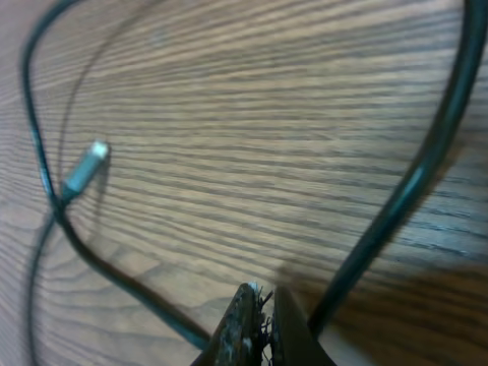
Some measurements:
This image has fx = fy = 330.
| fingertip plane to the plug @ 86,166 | 4.1 in |
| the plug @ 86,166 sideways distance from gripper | 4.3 in left |
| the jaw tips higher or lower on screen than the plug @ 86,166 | lower |
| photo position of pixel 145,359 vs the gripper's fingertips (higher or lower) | lower |
